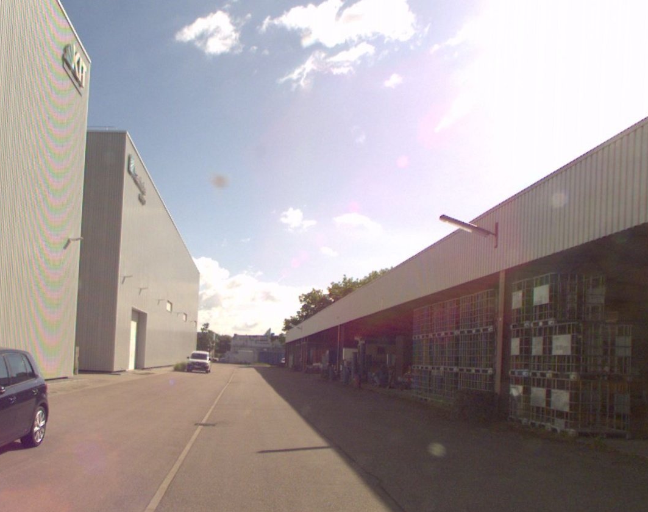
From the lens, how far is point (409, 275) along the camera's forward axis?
25509 mm

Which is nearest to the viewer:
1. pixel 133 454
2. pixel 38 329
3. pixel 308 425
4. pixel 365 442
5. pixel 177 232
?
pixel 133 454

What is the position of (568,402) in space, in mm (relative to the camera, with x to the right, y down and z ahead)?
(5740, 3604, 15446)

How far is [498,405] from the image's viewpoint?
15944 millimetres

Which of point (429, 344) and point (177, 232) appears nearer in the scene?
point (429, 344)

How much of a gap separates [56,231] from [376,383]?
1903 centimetres

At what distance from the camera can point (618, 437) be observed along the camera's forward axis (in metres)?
13.1

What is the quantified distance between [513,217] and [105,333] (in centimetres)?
2480

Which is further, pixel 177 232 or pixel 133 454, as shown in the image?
pixel 177 232

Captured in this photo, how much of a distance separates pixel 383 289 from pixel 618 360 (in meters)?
17.2

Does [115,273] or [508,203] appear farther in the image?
[115,273]

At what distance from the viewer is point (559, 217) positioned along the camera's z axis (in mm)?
14173

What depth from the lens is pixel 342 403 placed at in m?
20.4

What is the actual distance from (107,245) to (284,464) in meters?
29.1

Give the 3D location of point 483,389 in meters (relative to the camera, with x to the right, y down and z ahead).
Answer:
(4.08, 3.61, 16.60)

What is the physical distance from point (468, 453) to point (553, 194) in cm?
699

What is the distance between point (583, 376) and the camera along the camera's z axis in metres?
14.0

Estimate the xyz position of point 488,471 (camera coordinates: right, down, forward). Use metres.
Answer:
(2.14, 2.88, 8.19)

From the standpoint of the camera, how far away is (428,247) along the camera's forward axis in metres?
23.3

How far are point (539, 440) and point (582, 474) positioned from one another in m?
3.96

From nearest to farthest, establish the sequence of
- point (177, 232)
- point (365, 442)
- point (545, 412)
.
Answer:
point (365, 442) → point (545, 412) → point (177, 232)

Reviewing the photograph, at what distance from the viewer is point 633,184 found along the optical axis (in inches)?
466

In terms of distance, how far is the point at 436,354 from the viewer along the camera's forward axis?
21463mm
